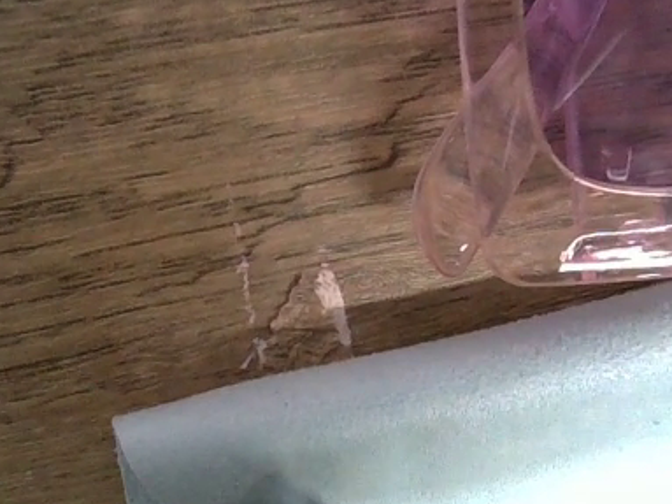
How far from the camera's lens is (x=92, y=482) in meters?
0.084

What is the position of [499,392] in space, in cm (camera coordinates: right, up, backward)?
(2.2, -1.9, -9.4)

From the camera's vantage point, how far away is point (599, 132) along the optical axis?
0.304ft

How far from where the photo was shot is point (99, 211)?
7.9 centimetres

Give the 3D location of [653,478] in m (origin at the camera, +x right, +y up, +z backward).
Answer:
(0.049, -0.035, -0.106)

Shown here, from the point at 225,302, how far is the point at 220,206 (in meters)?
0.012

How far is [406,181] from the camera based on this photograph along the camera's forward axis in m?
0.088

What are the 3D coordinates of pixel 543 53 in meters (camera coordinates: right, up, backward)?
(0.025, 0.024, -0.088)

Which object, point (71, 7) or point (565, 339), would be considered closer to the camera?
point (71, 7)

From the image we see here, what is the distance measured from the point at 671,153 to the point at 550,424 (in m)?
0.040

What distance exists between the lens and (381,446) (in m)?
0.090

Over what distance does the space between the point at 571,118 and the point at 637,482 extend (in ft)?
0.184

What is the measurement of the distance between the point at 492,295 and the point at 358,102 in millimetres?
31

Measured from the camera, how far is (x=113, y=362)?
8.2cm

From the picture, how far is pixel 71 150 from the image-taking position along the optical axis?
0.252ft

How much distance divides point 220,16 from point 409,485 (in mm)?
64

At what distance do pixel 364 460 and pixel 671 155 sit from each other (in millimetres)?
58

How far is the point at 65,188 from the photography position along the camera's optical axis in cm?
7.7

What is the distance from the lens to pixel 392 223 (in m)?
0.088
